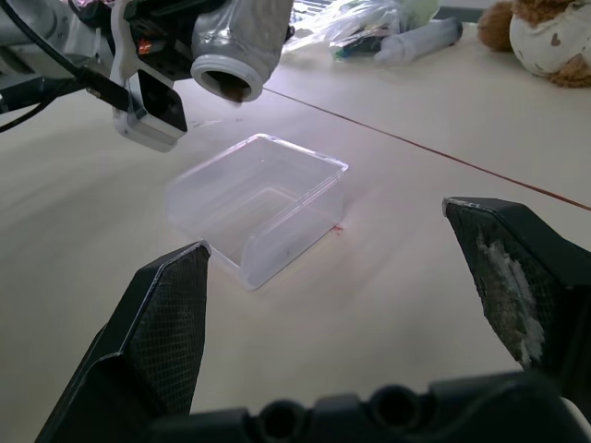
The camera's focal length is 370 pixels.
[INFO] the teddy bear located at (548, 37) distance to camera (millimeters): 345
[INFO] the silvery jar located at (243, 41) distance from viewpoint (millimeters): 198
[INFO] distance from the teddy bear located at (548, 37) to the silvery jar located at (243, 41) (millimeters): 322
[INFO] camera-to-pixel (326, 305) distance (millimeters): 202
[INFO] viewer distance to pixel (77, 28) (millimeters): 249
